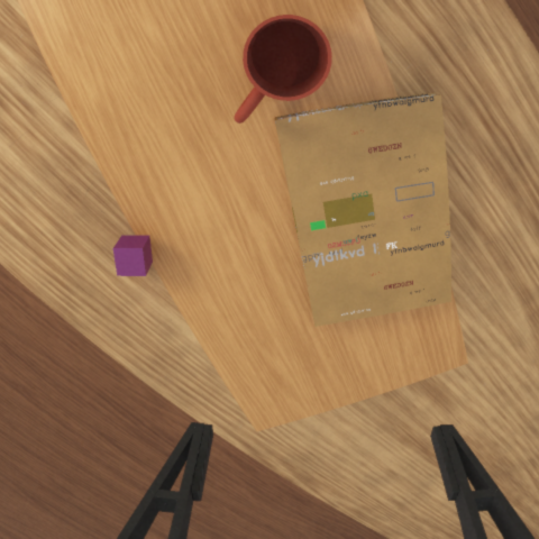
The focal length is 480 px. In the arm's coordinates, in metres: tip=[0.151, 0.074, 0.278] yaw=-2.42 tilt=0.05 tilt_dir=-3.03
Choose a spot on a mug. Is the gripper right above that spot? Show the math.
Mug: at (284, 61)
Spot straight below the gripper: (290, 146)
Gap right in the image ≈ -0.006 m
Gap up in the image ≈ 0.078 m
Image right, in the arm's axes = (cos(yaw), sin(yaw)) = (cos(-2.42), sin(-2.42)) = (-0.751, -0.661)
Image up, in the arm's axes = (-sin(yaw), cos(yaw)) = (0.661, -0.751)
Move = gap right × image right + gap up × image up = -0.006 × (-0.751, -0.661) + 0.078 × (0.661, -0.751) = (0.056, -0.055) m
Target = tip + move = (0.151, 0.074) + (0.056, -0.055) = (0.207, 0.019) m
Distance to move = √(0.056² + (-0.055)²) = 0.078 m
Lined up (within 0.02 m)? 0.078 ≥ 0.02, so no
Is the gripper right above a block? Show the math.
Block: at (133, 255)
Spot straight below the gripper: (290, 146)
Gap right in the image ≈ -0.157 m
Gap up in the image ≈ -0.106 m
Image right, in the arm's axes = (cos(yaw), sin(yaw)) = (cos(-2.42), sin(-2.42)) = (-0.751, -0.661)
Image up, in the arm's axes = (-sin(yaw), cos(yaw)) = (0.661, -0.751)
Move = gap right × image right + gap up × image up = -0.157 × (-0.751, -0.661) + (-0.106) × (0.661, -0.751) = (0.048, 0.183) m
Target = tip + move = (0.151, 0.074) + (0.048, 0.183) = (0.199, 0.257) m
Distance to move = √(0.048² + 0.183²) = 0.189 m
Lined up (within 0.02 m)? 0.189 ≥ 0.02, so no
